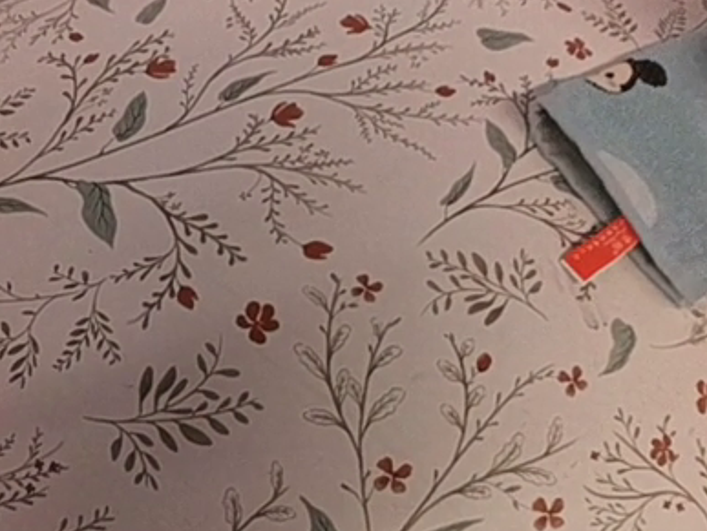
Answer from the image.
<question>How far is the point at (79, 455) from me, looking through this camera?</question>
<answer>It's roughly 8.4in from the lens.</answer>
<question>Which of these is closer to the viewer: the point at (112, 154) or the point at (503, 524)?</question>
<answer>It looks like the point at (503, 524) is nearer.</answer>
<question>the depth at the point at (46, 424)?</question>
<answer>That's 8.6in.</answer>
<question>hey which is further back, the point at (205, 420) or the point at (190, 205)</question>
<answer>It's the point at (190, 205).</answer>
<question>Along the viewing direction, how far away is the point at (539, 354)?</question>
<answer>Estimated at 9.6in.</answer>
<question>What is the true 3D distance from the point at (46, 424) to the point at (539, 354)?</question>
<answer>About 7.8in, straight-line.</answer>
